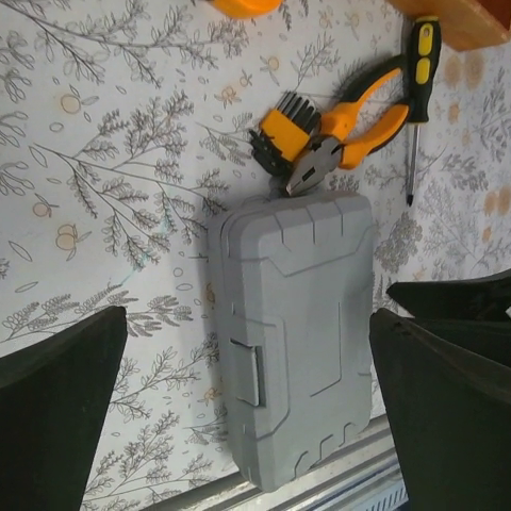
For alignment with the grey case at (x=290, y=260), what lateral step should the arm take, in centimeters? Tell me briefly.
Maybe 2.4 cm to the right.
Estimate the left/right move needed to align the gripper with the longer screwdriver at (x=425, y=37). (in centimeters) Tell me briefly.
14.2 cm to the right, roughly.
Along the gripper's forward direction, how far do the fingertips have left to the longer screwdriver at (x=425, y=37), in centimeters? Tell me briefly.
Something like 27.0 cm.
how much further does the gripper need to advance to be level with the grey case
(in centimeters) Tell me briefly.
Estimated 7.8 cm.
